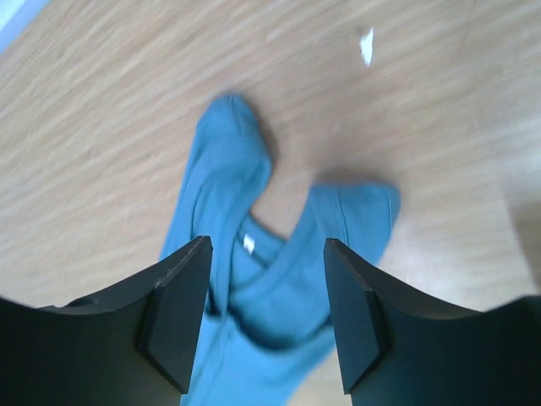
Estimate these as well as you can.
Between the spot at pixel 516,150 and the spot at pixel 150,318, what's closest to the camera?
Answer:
spot at pixel 150,318
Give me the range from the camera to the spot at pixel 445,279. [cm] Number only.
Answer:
23.0
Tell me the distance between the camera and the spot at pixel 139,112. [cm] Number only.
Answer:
32.0
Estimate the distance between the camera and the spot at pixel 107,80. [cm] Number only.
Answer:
32.9
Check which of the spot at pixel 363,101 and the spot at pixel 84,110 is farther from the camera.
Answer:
spot at pixel 84,110
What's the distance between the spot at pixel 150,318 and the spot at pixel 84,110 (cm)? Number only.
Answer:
35.3
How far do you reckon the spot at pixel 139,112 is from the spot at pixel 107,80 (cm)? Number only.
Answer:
5.1
